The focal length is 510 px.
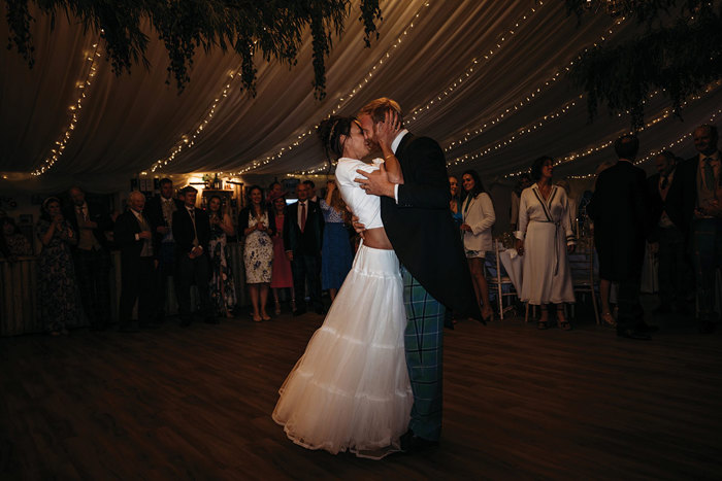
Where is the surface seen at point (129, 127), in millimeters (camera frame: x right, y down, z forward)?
(-3350, -1641, 7348)

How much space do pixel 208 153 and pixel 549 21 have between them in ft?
20.7

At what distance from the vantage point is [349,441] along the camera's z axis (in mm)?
2039

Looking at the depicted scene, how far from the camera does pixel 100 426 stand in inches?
101

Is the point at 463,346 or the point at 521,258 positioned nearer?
the point at 463,346

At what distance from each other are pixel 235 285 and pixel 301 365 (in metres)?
5.07

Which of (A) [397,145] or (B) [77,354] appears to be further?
(B) [77,354]

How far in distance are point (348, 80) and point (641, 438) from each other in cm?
537

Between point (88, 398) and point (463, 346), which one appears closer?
point (88, 398)

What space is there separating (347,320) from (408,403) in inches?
16.9

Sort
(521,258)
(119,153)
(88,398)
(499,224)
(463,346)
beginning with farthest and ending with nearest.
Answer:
(499,224), (119,153), (521,258), (463,346), (88,398)

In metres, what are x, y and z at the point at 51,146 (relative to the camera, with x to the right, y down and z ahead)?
(-4.94, -1.50, 8.10)

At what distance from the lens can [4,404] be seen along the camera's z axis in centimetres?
303

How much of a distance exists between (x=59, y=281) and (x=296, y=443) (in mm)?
4514

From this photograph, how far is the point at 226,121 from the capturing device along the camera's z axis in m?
7.66

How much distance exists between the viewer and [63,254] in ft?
18.4

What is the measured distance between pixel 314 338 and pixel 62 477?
1120mm

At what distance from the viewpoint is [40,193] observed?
33.7ft

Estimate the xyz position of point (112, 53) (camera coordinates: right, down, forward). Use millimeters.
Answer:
(-1336, -1011, 2734)

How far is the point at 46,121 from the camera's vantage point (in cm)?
680

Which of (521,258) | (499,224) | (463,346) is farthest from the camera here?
(499,224)

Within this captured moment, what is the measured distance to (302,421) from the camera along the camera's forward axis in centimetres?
211

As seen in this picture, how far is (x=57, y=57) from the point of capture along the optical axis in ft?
16.3
